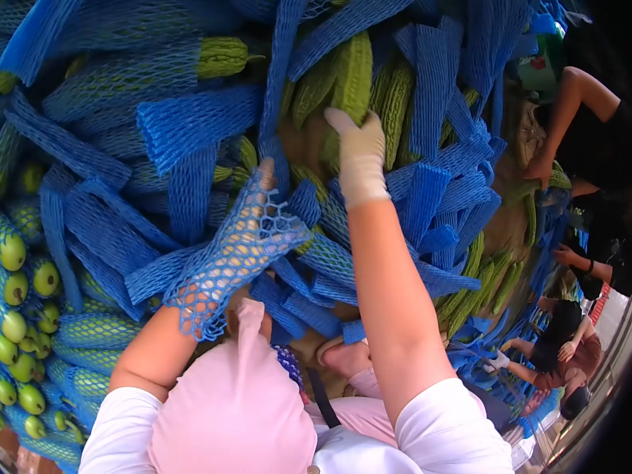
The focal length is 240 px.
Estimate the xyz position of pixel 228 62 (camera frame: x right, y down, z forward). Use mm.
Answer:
(-80, -172, 182)

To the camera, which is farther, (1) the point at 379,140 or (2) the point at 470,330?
(2) the point at 470,330

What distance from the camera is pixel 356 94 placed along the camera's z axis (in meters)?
0.26

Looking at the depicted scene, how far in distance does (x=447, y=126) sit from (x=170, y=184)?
1.658 ft

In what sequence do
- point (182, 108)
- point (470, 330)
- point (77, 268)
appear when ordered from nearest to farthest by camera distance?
1. point (182, 108)
2. point (77, 268)
3. point (470, 330)

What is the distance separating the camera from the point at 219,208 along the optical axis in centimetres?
33.1

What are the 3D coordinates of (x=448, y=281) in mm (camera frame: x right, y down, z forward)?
(299, 99, 478)

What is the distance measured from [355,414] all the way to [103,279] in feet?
1.57

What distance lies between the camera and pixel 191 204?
0.29 m

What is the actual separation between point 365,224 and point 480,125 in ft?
1.53

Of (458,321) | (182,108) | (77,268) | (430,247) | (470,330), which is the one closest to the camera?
(182,108)

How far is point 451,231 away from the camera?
40.6 cm

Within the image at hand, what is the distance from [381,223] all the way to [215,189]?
23.6 centimetres

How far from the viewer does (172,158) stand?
0.527 ft

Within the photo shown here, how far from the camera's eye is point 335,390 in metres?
0.67

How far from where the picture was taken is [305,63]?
249 millimetres

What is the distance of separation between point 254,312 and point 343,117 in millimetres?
278

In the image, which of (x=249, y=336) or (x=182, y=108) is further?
(x=249, y=336)

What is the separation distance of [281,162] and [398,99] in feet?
0.77

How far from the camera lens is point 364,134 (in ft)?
0.85

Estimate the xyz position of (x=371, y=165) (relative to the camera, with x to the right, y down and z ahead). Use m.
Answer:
(0.063, -0.079, 0.259)

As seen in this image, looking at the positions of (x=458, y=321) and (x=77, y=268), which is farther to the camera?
(x=458, y=321)

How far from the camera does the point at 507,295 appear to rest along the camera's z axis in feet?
2.47
